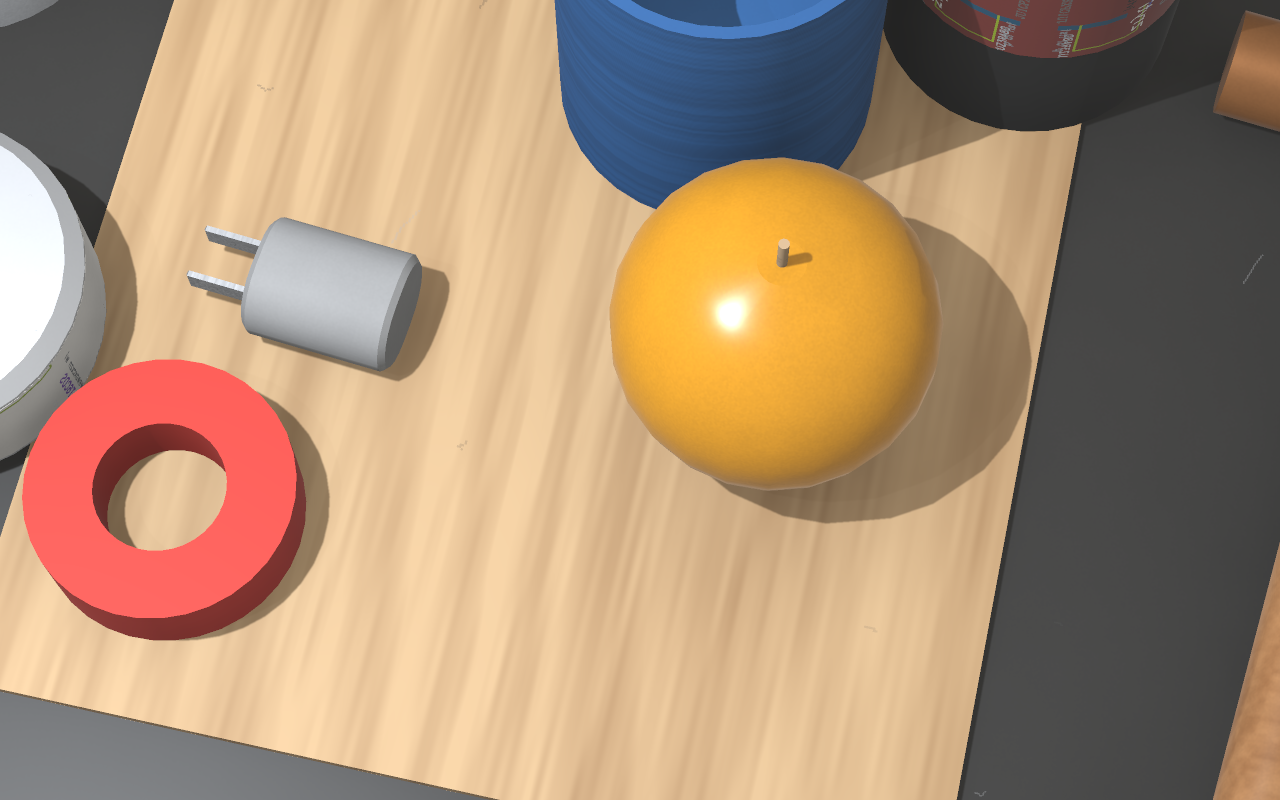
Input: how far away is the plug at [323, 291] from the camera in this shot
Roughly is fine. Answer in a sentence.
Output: Its depth is about 25 inches.
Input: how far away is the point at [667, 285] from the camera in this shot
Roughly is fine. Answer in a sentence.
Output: Its depth is about 24 inches.
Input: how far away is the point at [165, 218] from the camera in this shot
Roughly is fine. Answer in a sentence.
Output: Its depth is about 27 inches.
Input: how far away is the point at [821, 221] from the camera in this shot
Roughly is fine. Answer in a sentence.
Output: Its depth is about 24 inches.
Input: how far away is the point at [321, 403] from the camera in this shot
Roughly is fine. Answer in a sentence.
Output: Its depth is about 26 inches.
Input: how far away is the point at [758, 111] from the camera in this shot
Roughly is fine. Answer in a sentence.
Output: Its depth is about 25 inches.
